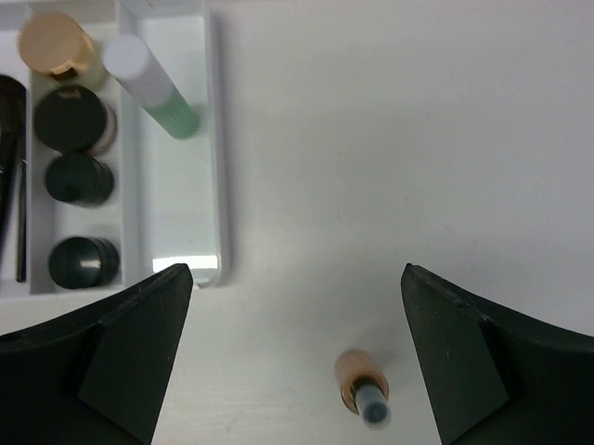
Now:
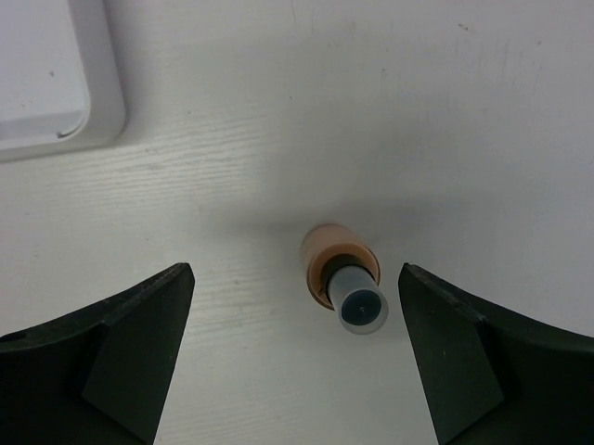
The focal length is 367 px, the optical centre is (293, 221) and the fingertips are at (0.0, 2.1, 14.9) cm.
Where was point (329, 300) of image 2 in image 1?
[356, 406]
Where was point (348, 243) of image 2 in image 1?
[370, 369]
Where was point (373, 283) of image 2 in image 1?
[384, 398]
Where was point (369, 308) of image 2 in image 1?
[381, 413]
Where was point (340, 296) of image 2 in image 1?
[362, 403]
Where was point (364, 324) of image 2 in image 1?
[377, 422]
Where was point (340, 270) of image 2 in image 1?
[363, 386]
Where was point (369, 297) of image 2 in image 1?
[381, 406]
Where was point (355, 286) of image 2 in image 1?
[373, 398]
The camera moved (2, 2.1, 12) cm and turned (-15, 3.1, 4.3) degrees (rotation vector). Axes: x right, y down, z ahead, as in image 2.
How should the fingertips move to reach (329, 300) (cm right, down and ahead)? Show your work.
In image 1: (356, 406)
Lens distortion: small
With the camera's turn undone = (356, 406) rotated by (15, -3.1, -4.3) degrees = (340, 293)
Disparity in x = 340 - 329 = 11 px
Pixels from centre = 340 - 293 = 47 px
Depth = (focal length × move right - pixels from centre × move ahead) / disparity = (367 × 2 - 47 × 12) / 11 = (734 - 564) / 11 = 170 / 11 = 15.5 cm
Right of the camera = (x - centre x) × depth / focal length = (329 - 293) × 15.5 / 367 = 1.5 cm
Down from the camera = (y - centre y) × depth / focal length = (300 - 221) × 15.5 / 367 = 3.3 cm
Offset = (right, down, depth) - fingertips = (1.5, 3.3, 15.5) - (0.0, 2.1, 14.9) = (1.5, 1.2, 0.6) cm
Between the fingers? maybe
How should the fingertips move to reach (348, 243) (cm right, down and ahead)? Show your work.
In image 1: (370, 369)
Lens distortion: small, but the shift is too small to rely on once the turn is undone
Depth ≈ 17.5 cm
Right of the camera = (x - centre x) × depth / focal length = (348 - 293) × 17.5 / 367 = 2.6 cm
Down from the camera = (y - centre y) × depth / focal length = (243 - 221) × 17.5 / 367 = 1.0 cm
Offset = (right, down, depth) - fingertips = (2.6, 1.0, 17.5) - (0.0, 2.1, 14.9) = (2.6, -1.1, 2.6) cm
Between the fingers? no
